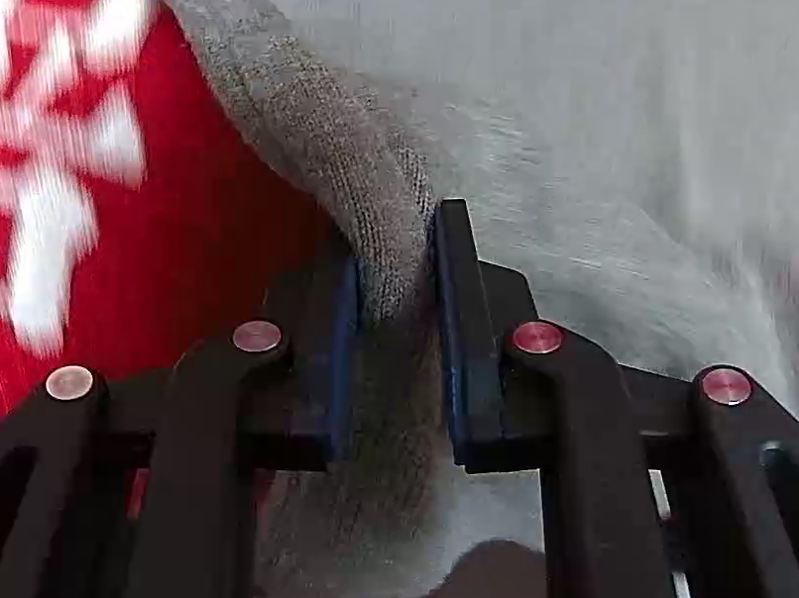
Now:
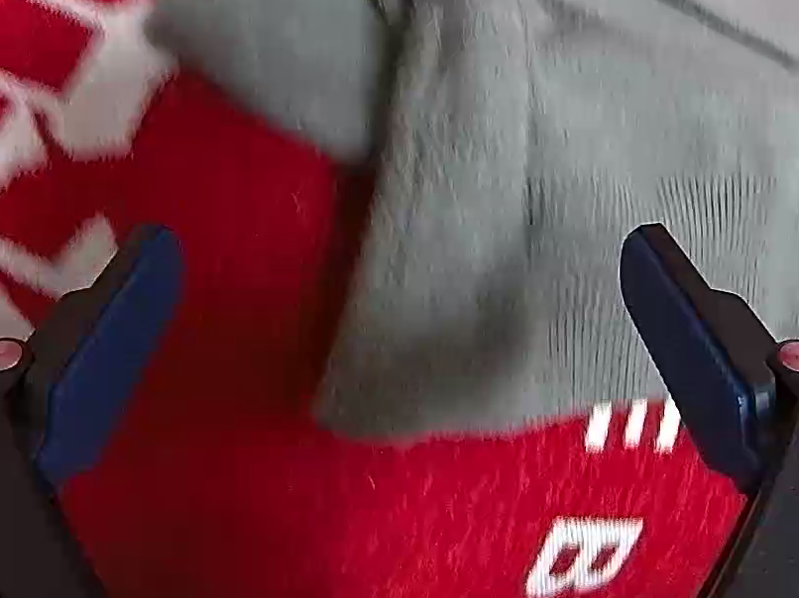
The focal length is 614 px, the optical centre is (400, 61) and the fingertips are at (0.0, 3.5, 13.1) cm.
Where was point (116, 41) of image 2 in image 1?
out of view
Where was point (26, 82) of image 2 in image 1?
[62, 27]
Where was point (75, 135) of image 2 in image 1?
[98, 54]
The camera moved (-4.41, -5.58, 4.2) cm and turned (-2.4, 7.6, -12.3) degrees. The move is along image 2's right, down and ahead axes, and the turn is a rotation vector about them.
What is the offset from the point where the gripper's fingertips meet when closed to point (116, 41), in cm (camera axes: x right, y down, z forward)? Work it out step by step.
In image 1: out of view, so can't triangulate
Depth by eye ≈ 15.1 cm
Right of the camera ≈ -7.6 cm
Down from the camera ≈ -0.5 cm
Offset = (right, down, depth) − fingertips = (-7.6, -0.5, 15.1) − (0.0, 3.5, 13.1) = (-7.6, -4.0, 2.0) cm
Between the fingers? no
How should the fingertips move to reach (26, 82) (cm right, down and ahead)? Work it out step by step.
In image 1: (62, 27)
Lens distortion: too large to triangulate
Depth by eye ≈ 13.6 cm
Right of the camera ≈ -9.6 cm
Down from the camera ≈ 0.6 cm
Offset = (right, down, depth) − fingertips = (-9.6, 0.6, 13.6) − (0.0, 3.5, 13.1) = (-9.6, -2.9, 0.5) cm
Between the fingers? no
